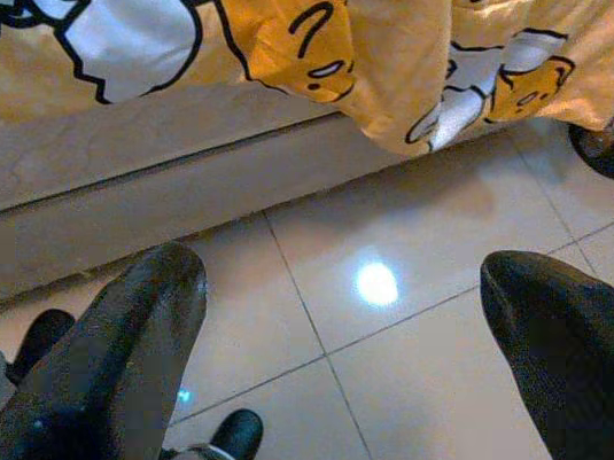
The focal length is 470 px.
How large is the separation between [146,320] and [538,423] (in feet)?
0.234

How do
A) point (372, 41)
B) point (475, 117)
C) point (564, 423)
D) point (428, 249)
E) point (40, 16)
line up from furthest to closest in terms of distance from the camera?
point (428, 249), point (475, 117), point (372, 41), point (40, 16), point (564, 423)

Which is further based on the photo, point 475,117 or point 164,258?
point 475,117

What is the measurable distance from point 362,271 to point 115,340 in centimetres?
71.6

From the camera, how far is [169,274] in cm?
8.4

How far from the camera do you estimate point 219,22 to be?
12.89 inches

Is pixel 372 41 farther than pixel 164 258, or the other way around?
pixel 372 41

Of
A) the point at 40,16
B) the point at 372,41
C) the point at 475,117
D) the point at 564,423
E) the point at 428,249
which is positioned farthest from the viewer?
the point at 428,249

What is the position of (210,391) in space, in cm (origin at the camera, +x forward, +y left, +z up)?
(67.4, 13.8, -23.2)

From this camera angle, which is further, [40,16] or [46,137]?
[46,137]

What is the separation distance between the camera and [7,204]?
46.3cm

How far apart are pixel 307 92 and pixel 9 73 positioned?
222mm

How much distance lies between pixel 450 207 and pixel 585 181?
0.300m

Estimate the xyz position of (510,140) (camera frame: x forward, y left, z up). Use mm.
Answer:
(906, -396, 175)

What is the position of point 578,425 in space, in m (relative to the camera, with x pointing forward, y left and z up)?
(0.073, -0.042, -0.030)

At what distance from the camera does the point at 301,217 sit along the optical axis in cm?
77.9

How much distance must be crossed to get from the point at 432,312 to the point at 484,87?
1.190 ft

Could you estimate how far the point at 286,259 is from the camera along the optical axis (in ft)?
2.467

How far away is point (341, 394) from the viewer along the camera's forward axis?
0.704 metres

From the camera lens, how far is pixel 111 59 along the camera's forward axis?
1.030ft

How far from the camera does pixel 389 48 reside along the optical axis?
1.305 ft

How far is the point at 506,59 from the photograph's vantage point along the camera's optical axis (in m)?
0.582

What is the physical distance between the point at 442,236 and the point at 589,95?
306 millimetres
